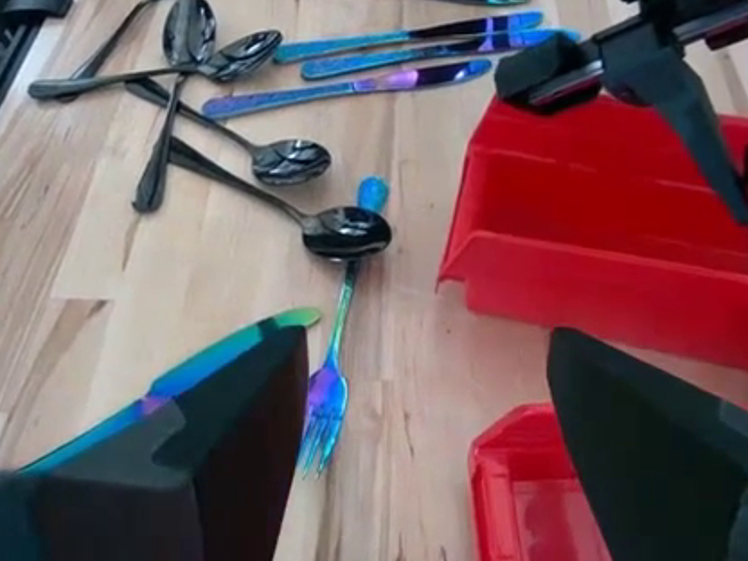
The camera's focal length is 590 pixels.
Before approaching the small fork, how far must I move horizontally and vertically to be lined up (centimeters)? Reply in plain English.
Shift 3.9 centimetres left and 13.5 centimetres down.
What is the projected distance from the fingertips to the small fork along the approach direction (centimeters)? Reply in plain English.
Close to 18.1 centimetres.
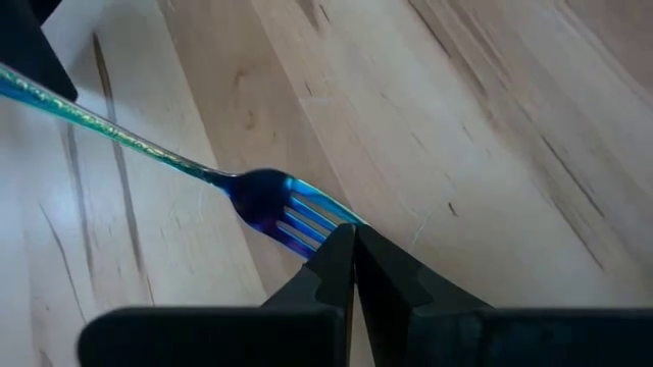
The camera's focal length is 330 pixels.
Before approaching the handle, how far must I move horizontally and vertically to be lined up (centimeters)? Reply in plain English.
Shift 12.6 centimetres left and 4.5 centimetres up.
What is the projected distance from the fingertips to the handle along the approach direction (centimeters)? Reply in plain English.
Close to 3.3 centimetres.
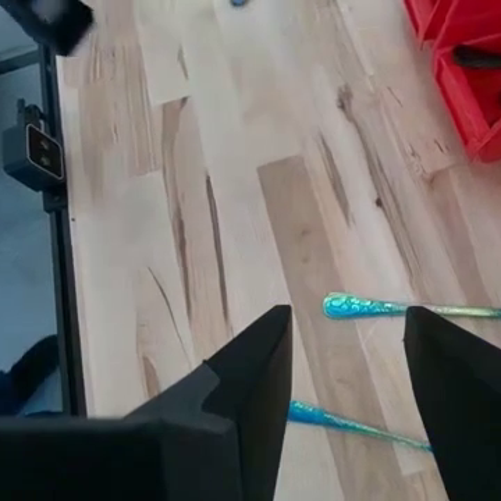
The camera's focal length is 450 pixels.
What is the projected distance from the fingertips to the patterned handle seen at (344, 305) along the approach direction (centimeters)? Reply in plain English.
Close to 22.4 centimetres.
